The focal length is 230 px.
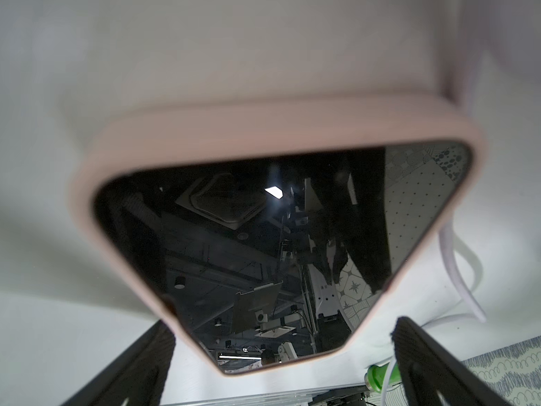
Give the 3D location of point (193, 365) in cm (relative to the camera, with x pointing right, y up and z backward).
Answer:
(-4.7, -9.4, -15.0)

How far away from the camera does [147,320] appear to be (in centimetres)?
9.4

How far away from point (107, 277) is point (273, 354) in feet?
0.311

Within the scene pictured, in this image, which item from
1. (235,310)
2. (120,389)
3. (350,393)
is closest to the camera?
(120,389)

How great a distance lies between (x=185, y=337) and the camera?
0.097 meters

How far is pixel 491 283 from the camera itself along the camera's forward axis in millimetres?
135

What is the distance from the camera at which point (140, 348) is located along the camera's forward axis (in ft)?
0.262

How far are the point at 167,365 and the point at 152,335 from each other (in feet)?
0.058

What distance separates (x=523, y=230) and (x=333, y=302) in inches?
3.31

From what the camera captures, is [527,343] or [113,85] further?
[527,343]

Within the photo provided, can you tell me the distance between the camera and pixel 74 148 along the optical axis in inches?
1.66

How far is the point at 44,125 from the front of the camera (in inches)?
1.54

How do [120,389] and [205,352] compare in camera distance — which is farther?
[205,352]

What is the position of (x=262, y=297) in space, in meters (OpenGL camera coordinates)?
(-0.003, -0.033, -0.088)

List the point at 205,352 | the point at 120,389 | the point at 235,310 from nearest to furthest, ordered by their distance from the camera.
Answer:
the point at 120,389 < the point at 235,310 < the point at 205,352

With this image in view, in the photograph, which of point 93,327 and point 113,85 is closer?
point 113,85

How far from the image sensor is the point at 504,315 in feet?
0.703

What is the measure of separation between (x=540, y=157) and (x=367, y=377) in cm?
33.8

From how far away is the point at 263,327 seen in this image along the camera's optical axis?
4.13 inches

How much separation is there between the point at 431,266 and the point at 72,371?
0.577ft

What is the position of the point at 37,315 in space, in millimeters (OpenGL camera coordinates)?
(-73, -33, -79)

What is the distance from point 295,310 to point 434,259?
0.208ft

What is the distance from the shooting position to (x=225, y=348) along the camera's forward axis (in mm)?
112
